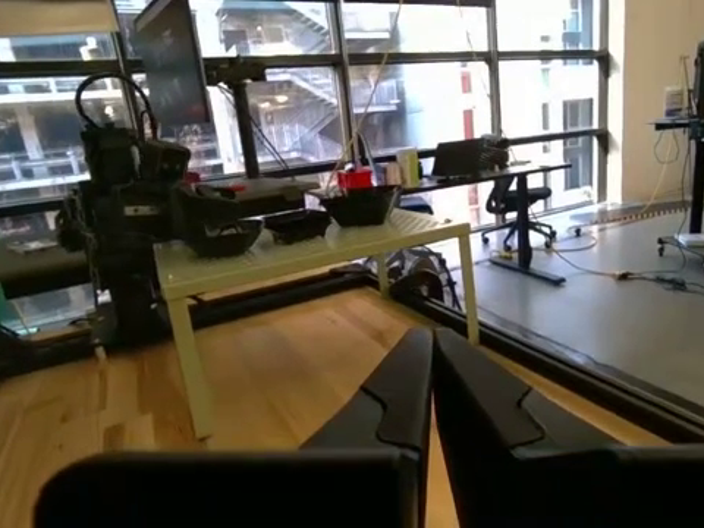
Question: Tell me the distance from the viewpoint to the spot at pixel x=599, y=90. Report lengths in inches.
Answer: 172.5 in

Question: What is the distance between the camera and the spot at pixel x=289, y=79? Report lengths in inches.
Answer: 138.8 in

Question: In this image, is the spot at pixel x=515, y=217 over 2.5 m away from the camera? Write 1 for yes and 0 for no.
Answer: 1

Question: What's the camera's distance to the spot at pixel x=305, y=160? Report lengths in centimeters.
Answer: 366.7 cm

